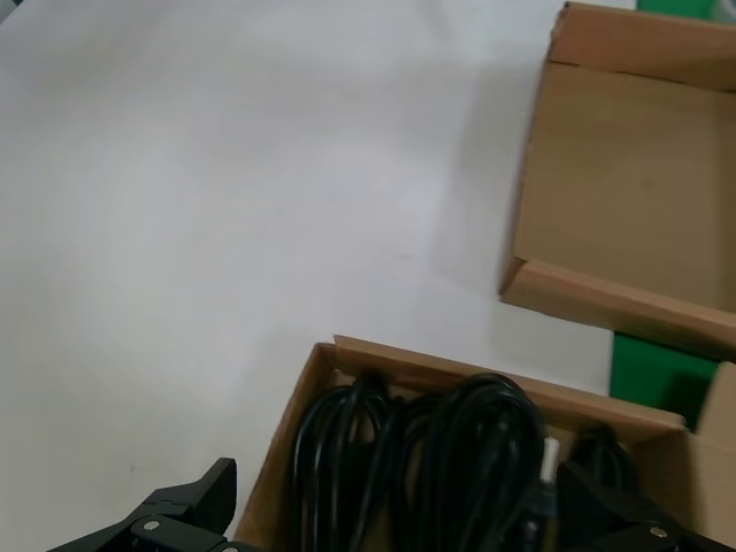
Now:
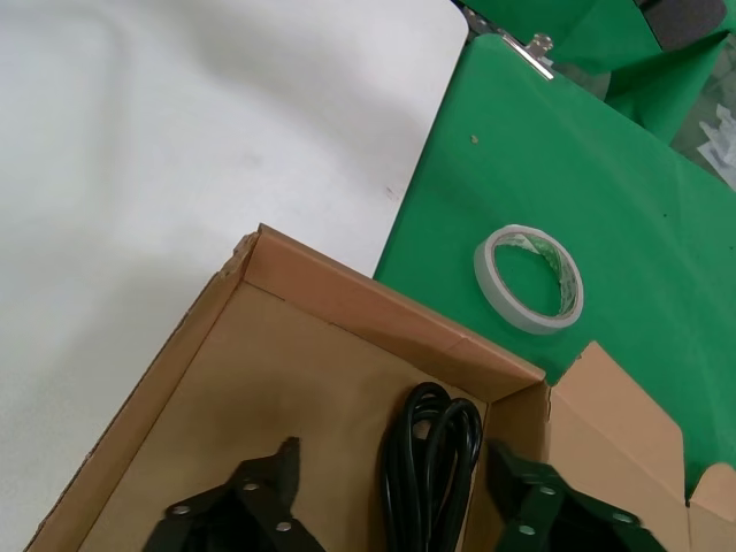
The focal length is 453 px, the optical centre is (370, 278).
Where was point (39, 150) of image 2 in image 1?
[403, 27]
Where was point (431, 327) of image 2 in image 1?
[702, 32]
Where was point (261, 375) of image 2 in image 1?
[581, 106]
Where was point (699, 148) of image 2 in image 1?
out of view
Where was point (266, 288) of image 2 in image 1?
[565, 59]
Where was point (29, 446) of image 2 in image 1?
[475, 154]
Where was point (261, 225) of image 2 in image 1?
[567, 1]
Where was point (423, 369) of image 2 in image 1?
[694, 85]
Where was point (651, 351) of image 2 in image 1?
out of view
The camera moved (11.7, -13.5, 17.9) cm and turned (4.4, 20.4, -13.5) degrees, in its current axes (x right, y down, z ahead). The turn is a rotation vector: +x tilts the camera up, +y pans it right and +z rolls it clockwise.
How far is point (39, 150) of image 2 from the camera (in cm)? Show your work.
Same point in image 1: (403, 27)
Lens distortion: small
Corrected for the turn = (403, 27) rotated by (-4.4, -20.4, 13.5) degrees = (295, 63)
Disparity in x = 295 - 39 = 256 px
Pixels from centre = 295 - 370 = -75 px
Depth = (focal length * move right - pixels from centre * move ahead) / disparity = (453 * 11.7 - (-75) * 17.9) / 256 = (5300.1 - (-1342.5)) / 256 = 6642.6 / 256 = 25.9 cm
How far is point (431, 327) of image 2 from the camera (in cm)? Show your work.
Same point in image 1: (702, 32)
Lens distortion: small
Corrected for the turn = (702, 32) rotated by (-4.4, -20.4, 13.5) degrees = (527, 163)
Disparity in y = 163 - 327 = -164 px
Pixels from centre = 163 - 278 = -115 px
Depth = (focal length * move down - pixels from centre * move ahead) / disparity = (453 * (-13.5) - (-115) * 17.9) / (-164) = (-6115.5 - (-2058.5)) / (-164) = -4057 / (-164) = 24.7 cm
